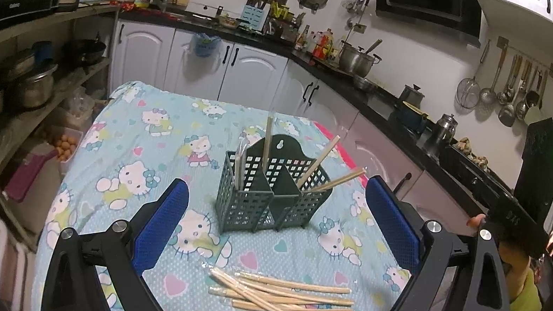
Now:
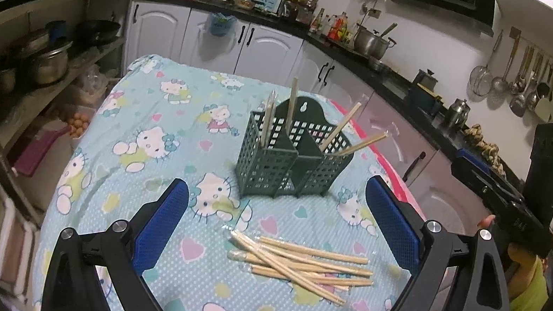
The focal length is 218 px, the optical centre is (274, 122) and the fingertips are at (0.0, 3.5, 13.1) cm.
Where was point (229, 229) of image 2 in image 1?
[209, 267]
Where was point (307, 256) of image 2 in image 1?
[286, 289]
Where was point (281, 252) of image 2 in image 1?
[260, 286]
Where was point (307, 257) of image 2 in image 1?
[286, 291]
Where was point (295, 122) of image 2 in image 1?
[272, 159]
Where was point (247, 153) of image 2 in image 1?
[224, 192]
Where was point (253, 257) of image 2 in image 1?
[233, 293]
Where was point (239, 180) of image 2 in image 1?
[218, 216]
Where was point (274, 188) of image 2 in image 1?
[253, 224]
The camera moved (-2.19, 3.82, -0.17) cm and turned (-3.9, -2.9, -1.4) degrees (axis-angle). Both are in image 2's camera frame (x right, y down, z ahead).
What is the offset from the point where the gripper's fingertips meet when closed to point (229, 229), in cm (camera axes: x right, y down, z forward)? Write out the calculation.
In image 1: (209, 267)
Lens distortion: too large to triangulate
Estimated depth: about 27.7 cm
Right of the camera: about -6.3 cm
Down from the camera: about 15.2 cm
From the fingertips = (right, down, depth) - fingertips = (-6.3, 15.2, 27.7) - (0.0, 3.5, 13.1) = (-6.3, 11.7, 14.6) cm
Between the fingers? no
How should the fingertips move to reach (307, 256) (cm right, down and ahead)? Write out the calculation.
In image 1: (286, 289)
Lens distortion: too large to triangulate
Estimated depth: about 27.1 cm
Right of the camera: about 4.8 cm
Down from the camera: about 19.6 cm
From the fingertips = (right, down, depth) - fingertips = (4.8, 19.6, 27.1) - (0.0, 3.5, 13.1) = (4.8, 16.1, 14.0) cm
Between the fingers? no
